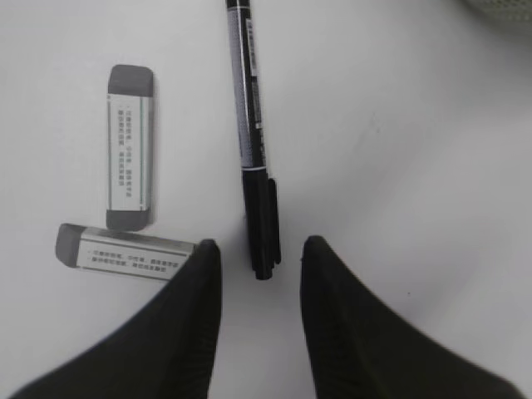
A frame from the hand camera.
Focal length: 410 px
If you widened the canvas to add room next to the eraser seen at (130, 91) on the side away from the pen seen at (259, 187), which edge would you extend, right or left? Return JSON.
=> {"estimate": "left"}
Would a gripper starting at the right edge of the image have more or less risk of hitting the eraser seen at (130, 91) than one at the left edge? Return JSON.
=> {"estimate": "less"}
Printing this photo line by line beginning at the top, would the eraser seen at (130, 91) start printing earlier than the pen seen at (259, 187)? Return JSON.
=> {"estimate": "yes"}
